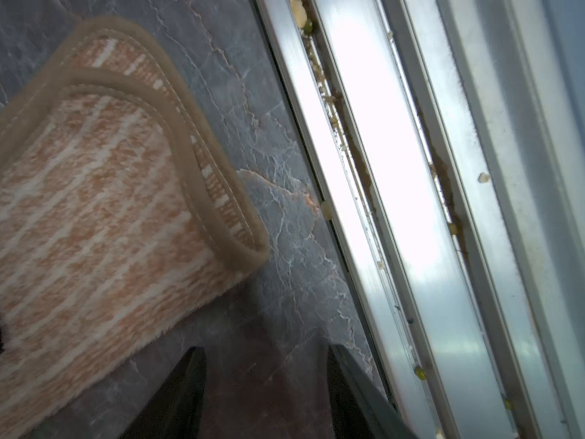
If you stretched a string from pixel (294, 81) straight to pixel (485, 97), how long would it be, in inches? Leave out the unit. 2.8
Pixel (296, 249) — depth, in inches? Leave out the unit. 4.3
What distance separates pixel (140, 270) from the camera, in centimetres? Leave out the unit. 11.1
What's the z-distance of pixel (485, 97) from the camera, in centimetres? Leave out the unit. 9.9
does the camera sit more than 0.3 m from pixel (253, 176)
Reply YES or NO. NO
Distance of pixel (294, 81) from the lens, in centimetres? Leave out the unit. 10.1
